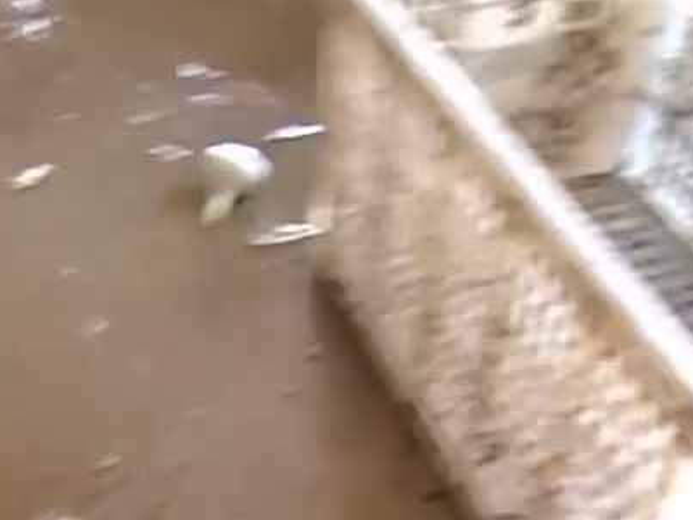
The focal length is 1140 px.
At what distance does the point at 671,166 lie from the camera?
3.400 feet

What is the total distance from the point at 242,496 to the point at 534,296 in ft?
0.962

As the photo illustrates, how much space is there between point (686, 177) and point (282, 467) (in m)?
0.460

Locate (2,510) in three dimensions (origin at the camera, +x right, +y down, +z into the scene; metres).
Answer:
(-0.238, 0.175, 0.809)

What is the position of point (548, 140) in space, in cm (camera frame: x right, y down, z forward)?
(18.8, -11.0, 104.7)

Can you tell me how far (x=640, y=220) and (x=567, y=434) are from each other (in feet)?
1.514

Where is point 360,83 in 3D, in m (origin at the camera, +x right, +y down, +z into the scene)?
(0.011, -0.127, 0.832)

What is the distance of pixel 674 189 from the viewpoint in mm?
1034

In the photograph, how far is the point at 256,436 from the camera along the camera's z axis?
843 mm

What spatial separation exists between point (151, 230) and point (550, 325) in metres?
0.467

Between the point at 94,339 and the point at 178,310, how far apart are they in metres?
0.083

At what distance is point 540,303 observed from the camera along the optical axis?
25.64 inches

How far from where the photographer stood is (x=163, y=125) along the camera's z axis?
3.802 ft

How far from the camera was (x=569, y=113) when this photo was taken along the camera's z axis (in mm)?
1028

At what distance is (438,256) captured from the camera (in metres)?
0.755

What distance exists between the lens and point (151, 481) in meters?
0.818

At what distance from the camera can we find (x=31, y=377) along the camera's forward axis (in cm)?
89.0
